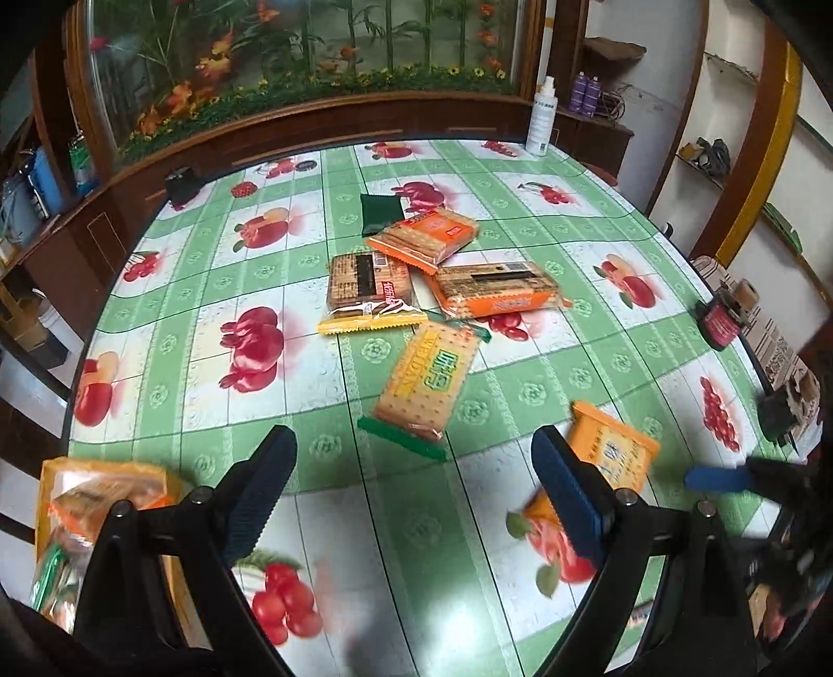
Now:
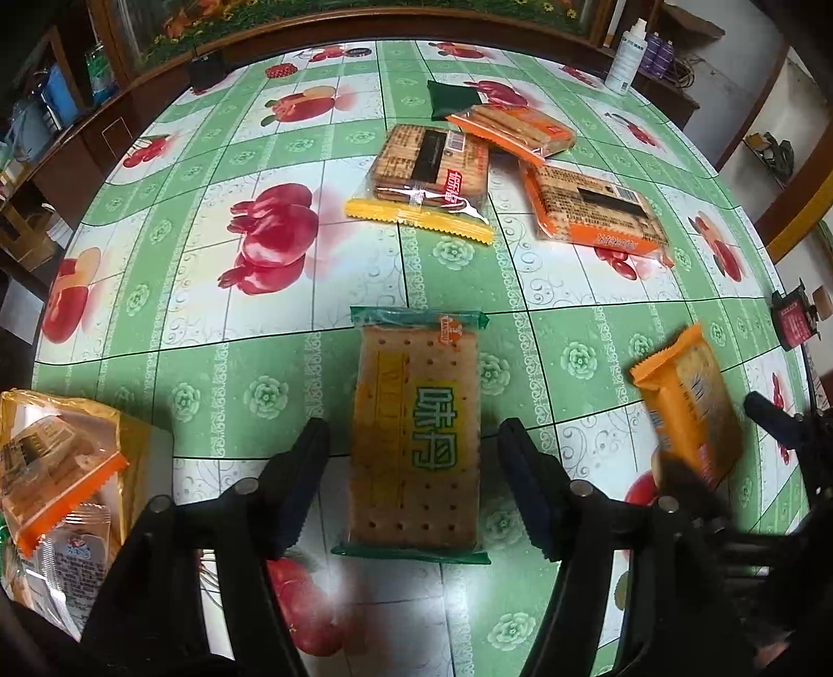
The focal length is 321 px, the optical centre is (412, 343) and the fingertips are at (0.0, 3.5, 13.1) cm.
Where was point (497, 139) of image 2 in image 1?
[402, 256]
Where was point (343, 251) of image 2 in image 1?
[301, 358]
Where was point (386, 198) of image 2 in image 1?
[345, 315]
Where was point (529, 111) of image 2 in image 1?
[437, 214]
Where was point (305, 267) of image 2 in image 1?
[278, 372]
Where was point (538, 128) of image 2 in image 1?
[435, 237]
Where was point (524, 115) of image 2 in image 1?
[429, 223]
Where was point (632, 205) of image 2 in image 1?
[521, 272]
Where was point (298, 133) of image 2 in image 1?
[262, 259]
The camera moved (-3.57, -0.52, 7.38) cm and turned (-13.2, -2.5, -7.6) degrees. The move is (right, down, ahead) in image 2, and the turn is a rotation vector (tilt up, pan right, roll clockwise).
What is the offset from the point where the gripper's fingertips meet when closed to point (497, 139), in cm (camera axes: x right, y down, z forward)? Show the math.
Same point in image 1: (402, 256)
Lens distortion: too large to triangulate
Depth ≈ 16.1 cm
Right of the camera ≈ 5.1 cm
Down from the camera ≈ -12.3 cm
Offset = (right, down, depth) − fingertips = (5.1, -12.3, 16.1) − (0.0, 3.5, 13.1) = (5.1, -15.8, 3.0) cm
Between the fingers? no
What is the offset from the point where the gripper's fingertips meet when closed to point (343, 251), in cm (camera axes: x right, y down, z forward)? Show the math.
Same point in image 1: (301, 358)
Lens distortion: too large to triangulate
Depth ≈ 16.2 cm
Right of the camera ≈ -3.7 cm
Down from the camera ≈ -4.9 cm
Offset = (right, down, depth) − fingertips = (-3.7, -4.9, 16.2) − (0.0, 3.5, 13.1) = (-3.7, -8.4, 3.1) cm
Between the fingers? no
